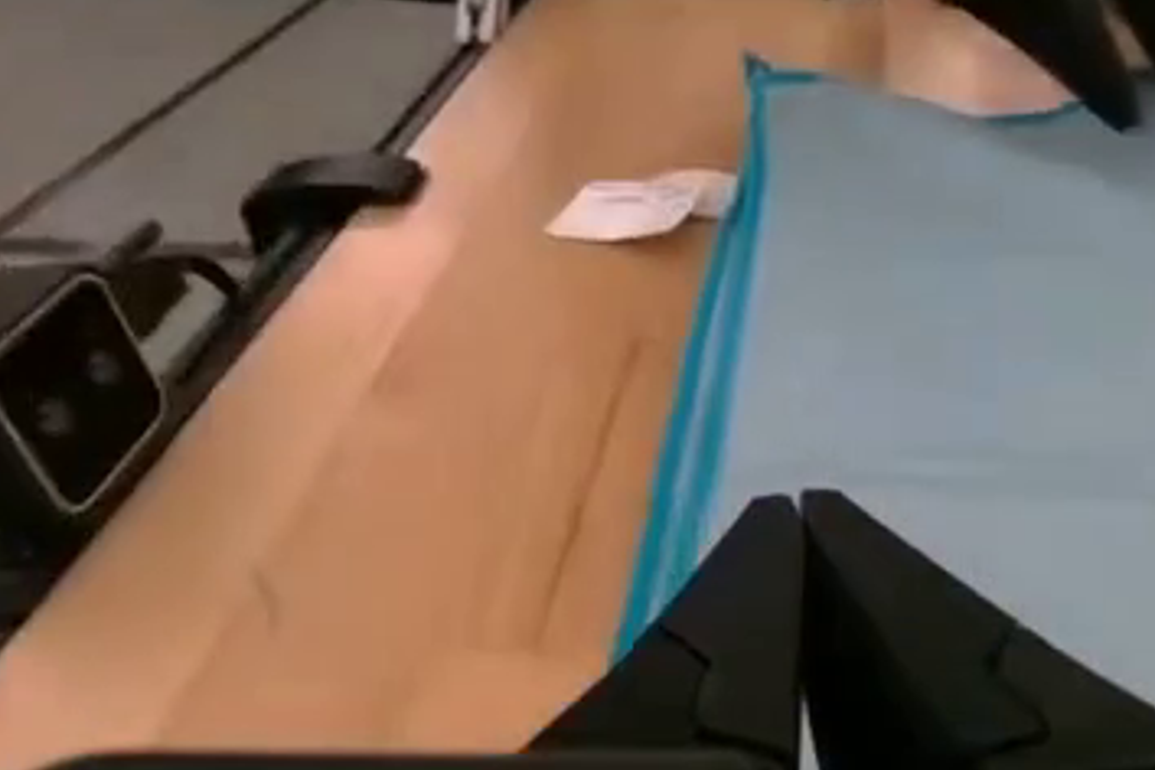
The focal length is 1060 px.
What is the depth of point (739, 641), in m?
0.072
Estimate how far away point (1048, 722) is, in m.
0.061
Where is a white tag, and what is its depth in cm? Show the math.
Position in the image: (615, 213)
Endpoints: (562, 210), (693, 210)
Apparent size = 693 − 562 = 131 px
True size ≈ 4.4 cm
Distance from the camera = focal length × true size / apparent size = 1060 × 4.4 / 131 = 35.6 cm
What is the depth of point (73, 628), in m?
0.219
